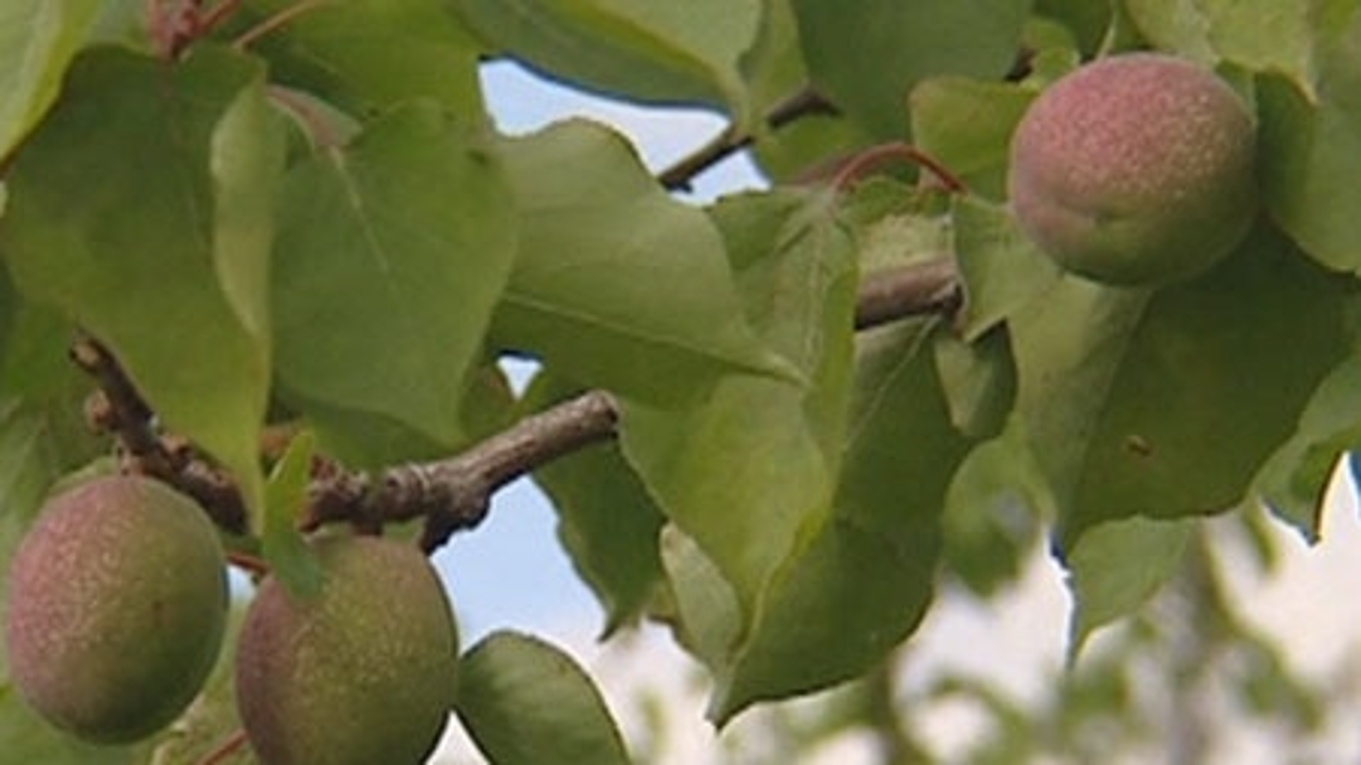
[request] depth of the tree branch located at 467,470
[reply] 997 mm
[request] Has the sunlit leaf located at 760,418 got more than 2000 mm of space between it and the camera?
[reply] no
[request] 500 mm: is the unripe apricot located at 1135,170 farther than that from the camera?
[reply] yes
[request] Distance from the sunlit leaf located at 760,418 to point 352,436?
[reply] 95 mm
